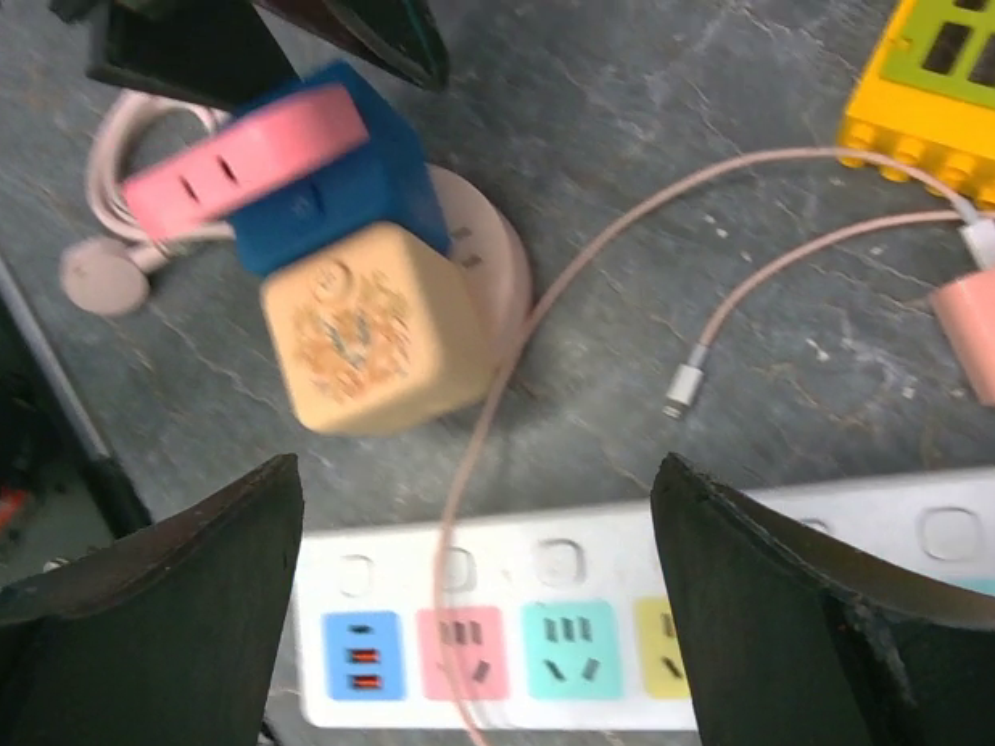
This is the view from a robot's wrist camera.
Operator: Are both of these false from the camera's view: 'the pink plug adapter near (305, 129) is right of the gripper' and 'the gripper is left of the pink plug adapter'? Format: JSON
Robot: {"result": "yes"}
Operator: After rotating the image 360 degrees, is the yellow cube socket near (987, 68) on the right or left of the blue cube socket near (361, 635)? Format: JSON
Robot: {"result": "right"}
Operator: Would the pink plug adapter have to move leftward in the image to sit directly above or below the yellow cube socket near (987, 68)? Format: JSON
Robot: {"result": "no"}
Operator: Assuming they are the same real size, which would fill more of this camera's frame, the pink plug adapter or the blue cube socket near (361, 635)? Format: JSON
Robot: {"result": "the pink plug adapter"}
